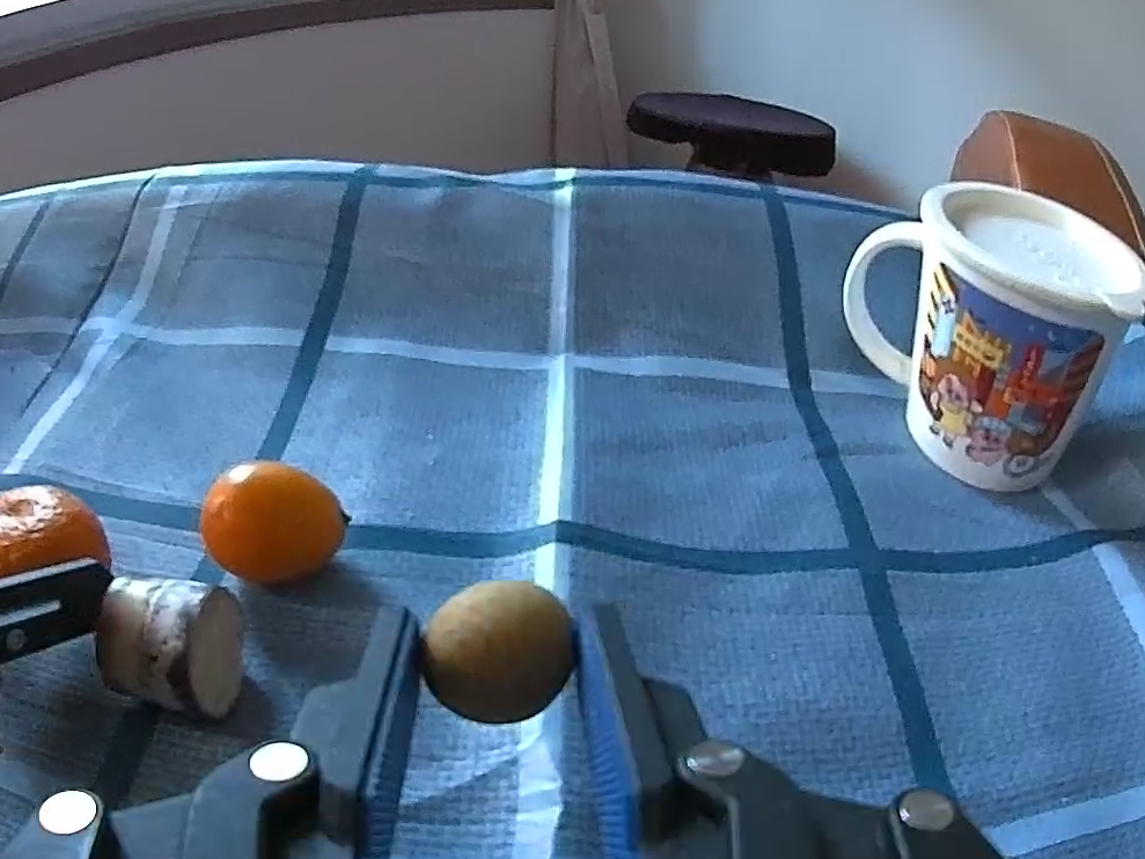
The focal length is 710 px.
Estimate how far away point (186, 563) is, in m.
0.207
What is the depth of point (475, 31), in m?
1.804
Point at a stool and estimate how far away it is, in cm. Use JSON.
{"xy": [740, 137], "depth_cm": 171.2}
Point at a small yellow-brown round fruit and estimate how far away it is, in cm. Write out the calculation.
Pixel: (496, 648)
Endpoints: (498, 581), (498, 722)
Size in the image = 722 - 581 = 141 px
True size ≈ 2.4 cm
Depth = focal length × true size / size in the image = 710 × 2.4 / 141 = 12.1 cm
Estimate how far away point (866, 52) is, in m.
1.774
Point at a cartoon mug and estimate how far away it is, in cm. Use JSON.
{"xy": [1029, 293], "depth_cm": 17.5}
